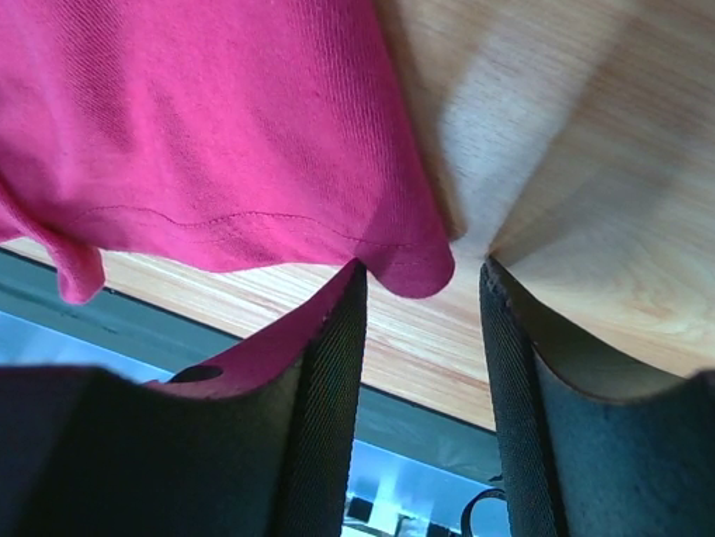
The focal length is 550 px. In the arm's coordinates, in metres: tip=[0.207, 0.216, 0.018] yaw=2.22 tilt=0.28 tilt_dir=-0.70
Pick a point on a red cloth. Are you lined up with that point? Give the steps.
Red cloth: at (195, 107)
Going straight down, the gripper lands at: (424, 271)
Error right in the image ≈ -0.050 m
Error up in the image ≈ 0.050 m
Image right, in the arm's axes = (cos(yaw), sin(yaw)) = (cos(2.22), sin(2.22)) = (-0.605, 0.797)
Image up, in the arm's axes = (-sin(yaw), cos(yaw)) = (-0.797, -0.605)
Move = error right * image right + error up * image up = -0.050 * (-0.605, 0.797) + 0.050 * (-0.797, -0.605) = (-0.010, -0.070) m
Goal = tip + move = (0.207, 0.216) + (-0.010, -0.070) = (0.197, 0.146) m
Length of the move = sqrt((-0.010)^2 + (-0.070)^2) = 0.071 m
Lined up (within 0.02 m)? 0.071 >= 0.02, so no
